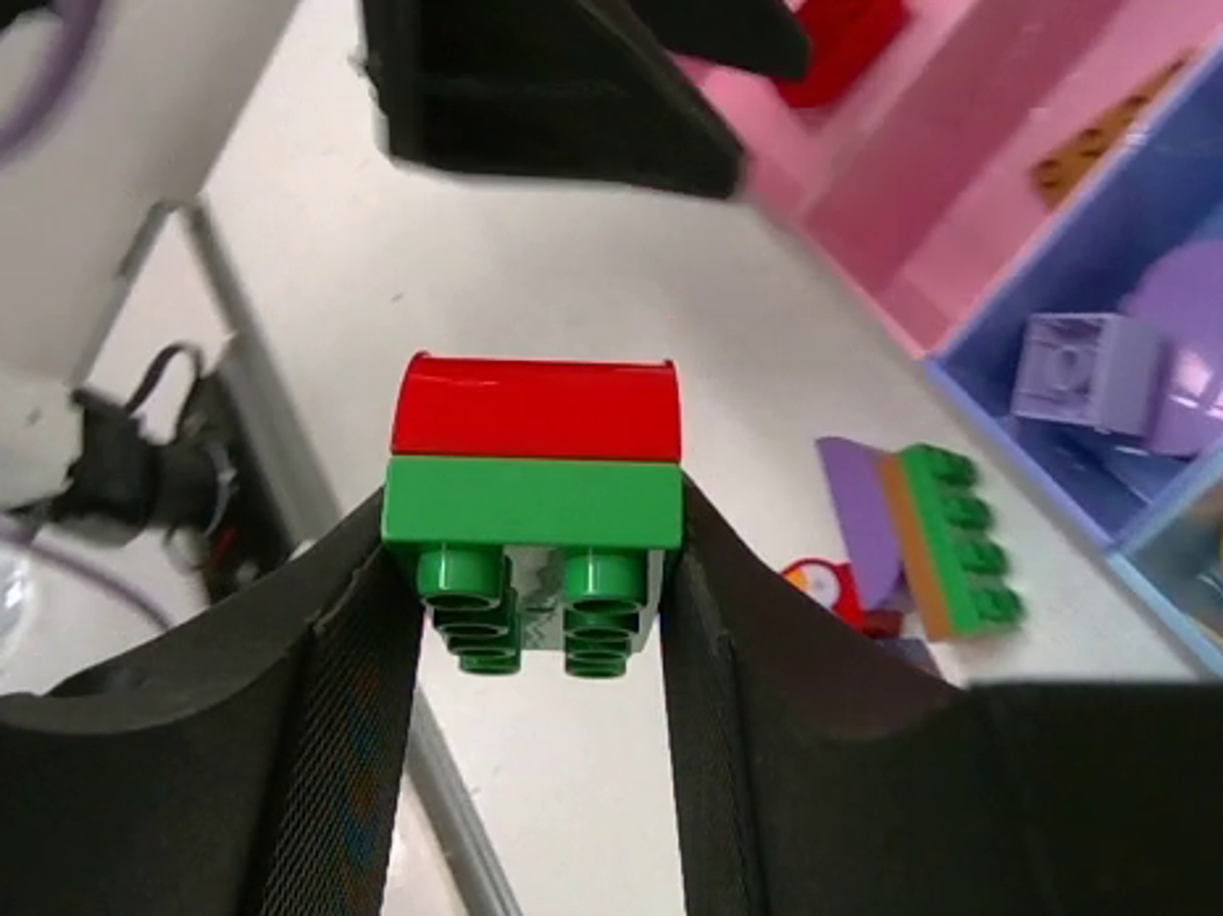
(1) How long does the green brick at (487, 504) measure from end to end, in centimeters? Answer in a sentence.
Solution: The span of the green brick at (487, 504) along its longest direction is 3.2 cm.
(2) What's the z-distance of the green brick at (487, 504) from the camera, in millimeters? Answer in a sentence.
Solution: The green brick at (487, 504) appears at a camera distance of 110 mm.
